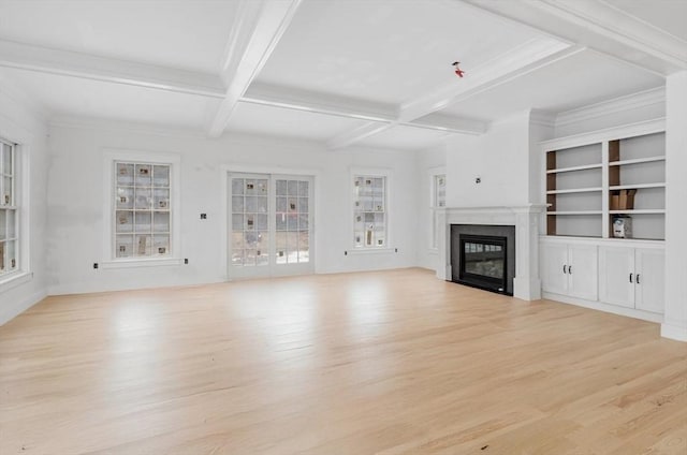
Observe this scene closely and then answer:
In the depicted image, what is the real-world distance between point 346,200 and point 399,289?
256 cm

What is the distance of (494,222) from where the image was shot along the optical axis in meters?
6.00

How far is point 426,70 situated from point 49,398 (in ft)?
13.8

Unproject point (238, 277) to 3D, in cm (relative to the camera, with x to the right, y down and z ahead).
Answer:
(-196, 94, 705)

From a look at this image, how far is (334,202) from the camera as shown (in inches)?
308

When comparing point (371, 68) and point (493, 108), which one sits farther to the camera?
point (493, 108)

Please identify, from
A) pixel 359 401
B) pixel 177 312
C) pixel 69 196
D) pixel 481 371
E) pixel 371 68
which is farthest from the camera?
pixel 69 196

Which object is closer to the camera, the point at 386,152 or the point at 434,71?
the point at 434,71

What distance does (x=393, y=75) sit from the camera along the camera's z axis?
4.12m

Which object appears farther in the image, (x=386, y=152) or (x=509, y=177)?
(x=386, y=152)

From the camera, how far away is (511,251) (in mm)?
5707

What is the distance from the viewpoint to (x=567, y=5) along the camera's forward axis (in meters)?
2.51

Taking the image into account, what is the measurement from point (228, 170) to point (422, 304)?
420 cm

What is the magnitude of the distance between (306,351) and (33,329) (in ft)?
9.69

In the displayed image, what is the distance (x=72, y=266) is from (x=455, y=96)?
6047 millimetres

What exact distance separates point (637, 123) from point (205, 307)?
5.71m

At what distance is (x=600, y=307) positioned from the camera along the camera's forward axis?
4.75m

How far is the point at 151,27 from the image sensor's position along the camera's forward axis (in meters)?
3.06

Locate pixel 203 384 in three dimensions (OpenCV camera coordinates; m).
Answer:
(-0.98, 1.10, 2.64)

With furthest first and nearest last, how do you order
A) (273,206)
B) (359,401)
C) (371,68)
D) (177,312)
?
(273,206) > (177,312) > (371,68) > (359,401)

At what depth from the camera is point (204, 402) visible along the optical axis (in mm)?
2373

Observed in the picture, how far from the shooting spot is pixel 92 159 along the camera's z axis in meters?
5.90

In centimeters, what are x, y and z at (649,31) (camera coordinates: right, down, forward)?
(240, -153, 294)
